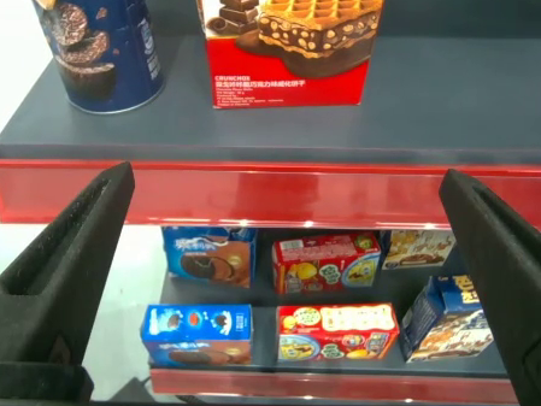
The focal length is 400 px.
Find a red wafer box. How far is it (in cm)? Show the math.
Position in the image: (329, 331)
Opposite edges: (279, 333), (398, 330)
Span in the image = √((398 - 279)² + (333 - 330)²) = 119 px
Actual span ≈ 14.9 cm
Distance = focal length × actual span / span in the image = 400 × 14.9 / 119 = 50.1 cm
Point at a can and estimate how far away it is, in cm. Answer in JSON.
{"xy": [93, 11], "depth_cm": 20.7}
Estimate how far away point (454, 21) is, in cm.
32.9
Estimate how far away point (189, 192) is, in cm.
23.5
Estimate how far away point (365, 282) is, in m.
0.61
